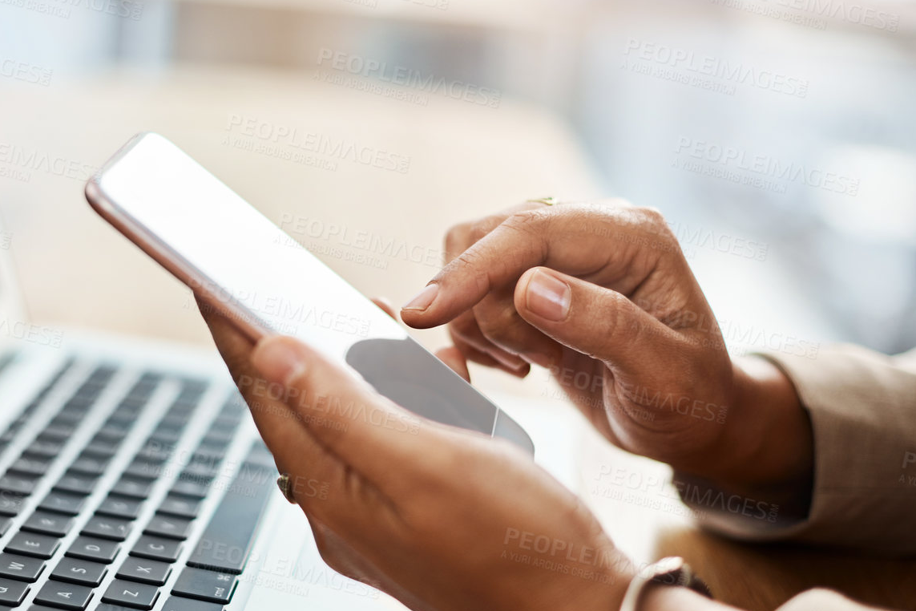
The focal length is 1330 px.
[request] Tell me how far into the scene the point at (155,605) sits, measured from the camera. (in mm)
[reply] approximately 350mm
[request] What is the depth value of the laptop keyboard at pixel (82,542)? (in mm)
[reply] approximately 372mm
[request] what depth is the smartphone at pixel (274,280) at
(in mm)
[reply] approximately 376mm
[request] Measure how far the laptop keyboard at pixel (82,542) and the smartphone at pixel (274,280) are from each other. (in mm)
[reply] approximately 91mm
